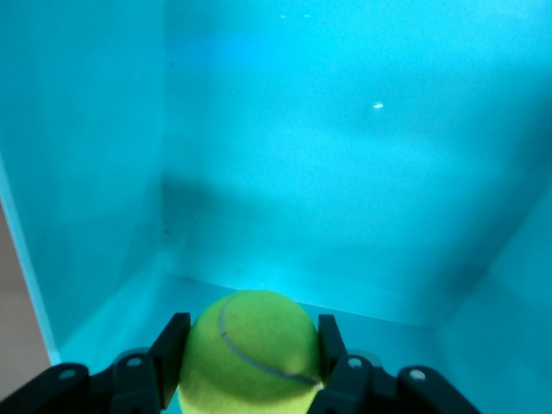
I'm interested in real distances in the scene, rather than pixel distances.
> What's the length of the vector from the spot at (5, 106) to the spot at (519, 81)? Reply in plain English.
roughly 8.1 inches
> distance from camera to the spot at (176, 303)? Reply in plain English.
Maybe 9.2 inches.
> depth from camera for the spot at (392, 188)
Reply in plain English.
The spot at (392, 188) sits about 7.8 inches away.
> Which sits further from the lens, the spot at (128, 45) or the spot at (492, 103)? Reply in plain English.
Probably the spot at (492, 103).
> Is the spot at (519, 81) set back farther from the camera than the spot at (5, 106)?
yes
